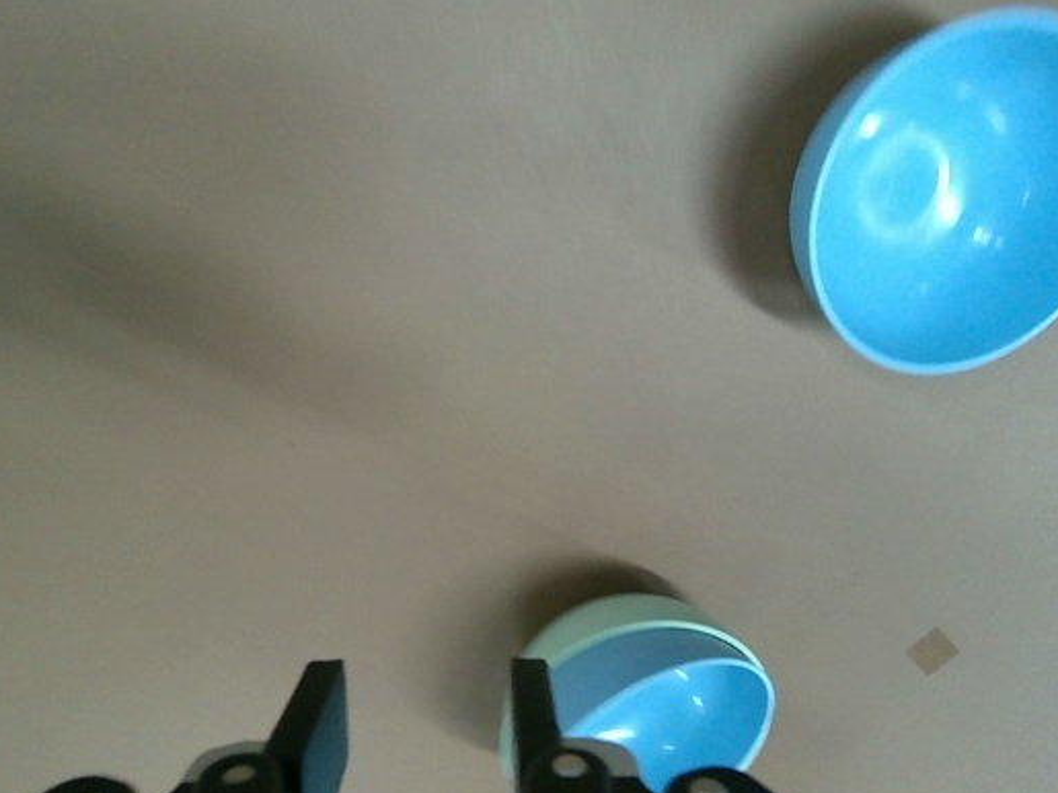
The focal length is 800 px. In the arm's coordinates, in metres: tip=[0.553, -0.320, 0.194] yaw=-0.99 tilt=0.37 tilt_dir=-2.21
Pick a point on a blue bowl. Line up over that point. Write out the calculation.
Blue bowl: pixel (962, 183)
Spot straight below the gripper: (391, 354)
Offset right in the image ≈ 0.242 m
Offset up in the image ≈ 0.066 m
Image right, in the arm's axes = (cos(yaw), sin(yaw)) = (cos(-0.99), sin(-0.99)) = (0.549, -0.836)
Image up, in the arm's axes = (-sin(yaw), cos(yaw)) = (0.836, 0.549)
Move = offset right · image right + offset up · image up = 0.242 · (0.549, -0.836) + 0.066 · (0.836, 0.549) = (0.188, -0.166) m
Target = tip + move = (0.553, -0.320) + (0.188, -0.166) = (0.741, -0.486) m
Distance to move = √(0.188² + (-0.166)²) = 0.251 m
Already lined up (within 0.02 m)? 0.251 ≥ 0.02, so no
